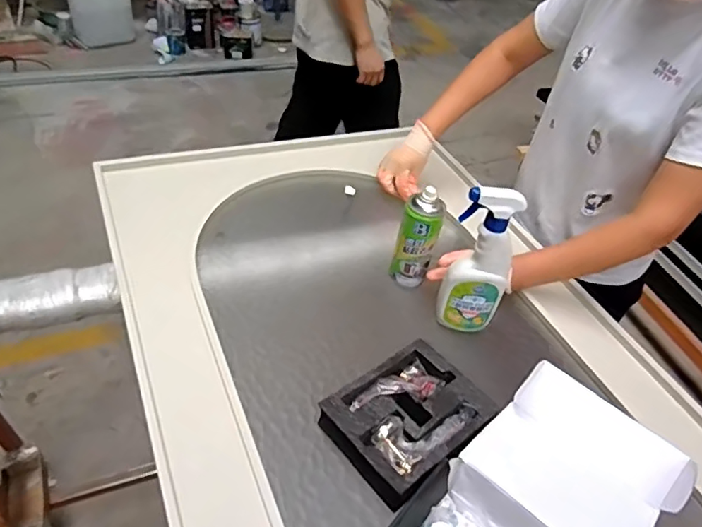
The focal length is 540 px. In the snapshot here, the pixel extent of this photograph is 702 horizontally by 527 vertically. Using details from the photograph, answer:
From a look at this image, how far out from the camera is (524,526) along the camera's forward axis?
0.642 meters

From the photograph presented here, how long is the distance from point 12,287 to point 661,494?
981 millimetres

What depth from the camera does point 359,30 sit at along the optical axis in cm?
167.4

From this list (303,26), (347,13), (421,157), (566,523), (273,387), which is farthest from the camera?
(303,26)

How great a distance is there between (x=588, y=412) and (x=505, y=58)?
2.318 feet

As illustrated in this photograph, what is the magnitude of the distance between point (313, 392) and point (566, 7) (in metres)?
0.820

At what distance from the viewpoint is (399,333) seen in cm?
85.6

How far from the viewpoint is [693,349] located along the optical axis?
1.924 meters

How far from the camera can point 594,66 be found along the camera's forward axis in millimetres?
922

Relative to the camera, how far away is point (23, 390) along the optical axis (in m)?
1.704

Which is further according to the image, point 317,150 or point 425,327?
point 317,150

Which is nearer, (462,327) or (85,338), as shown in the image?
(462,327)

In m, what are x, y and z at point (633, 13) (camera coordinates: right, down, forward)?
(0.449, -0.399, 0.868)

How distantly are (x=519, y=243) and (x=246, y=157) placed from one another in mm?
581

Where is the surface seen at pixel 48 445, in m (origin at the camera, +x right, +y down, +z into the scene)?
(-0.877, 0.527, 1.580)

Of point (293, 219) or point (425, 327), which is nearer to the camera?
point (425, 327)

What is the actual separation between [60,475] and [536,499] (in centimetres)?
138.2

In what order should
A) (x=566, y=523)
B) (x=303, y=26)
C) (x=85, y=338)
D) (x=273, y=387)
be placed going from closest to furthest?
1. (x=566, y=523)
2. (x=273, y=387)
3. (x=303, y=26)
4. (x=85, y=338)

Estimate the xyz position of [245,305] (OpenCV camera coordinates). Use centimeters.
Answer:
(-17.0, 6.8, 87.8)

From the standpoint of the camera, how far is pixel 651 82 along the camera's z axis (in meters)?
0.839

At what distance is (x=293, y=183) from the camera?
111.5 centimetres

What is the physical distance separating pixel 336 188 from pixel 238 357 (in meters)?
0.466

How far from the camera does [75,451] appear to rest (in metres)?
1.566
